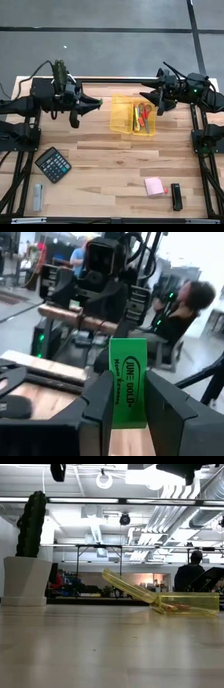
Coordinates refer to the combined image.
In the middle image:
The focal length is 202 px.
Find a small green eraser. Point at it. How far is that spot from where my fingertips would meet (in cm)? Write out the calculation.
Where the fingertips would meet: at (131, 380), depth ≈ 11.0 cm
Small green eraser: at (128, 381), depth ≈ 10.1 cm
Forward = object depth − fingertip depth = 10.1 − 11.0 = -0.9 cm
Right of the fingertips ≈ -0.2 cm
Down from the fingertips ≈ -0.1 cm
Straight-line distance = √(forward² + right² + down²) = √((-0.9)² + (-0.2)² + (-0.1)²) = 0.9 cm
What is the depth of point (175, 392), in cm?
7.8
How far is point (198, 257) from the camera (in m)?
4.939
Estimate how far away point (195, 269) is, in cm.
503.6
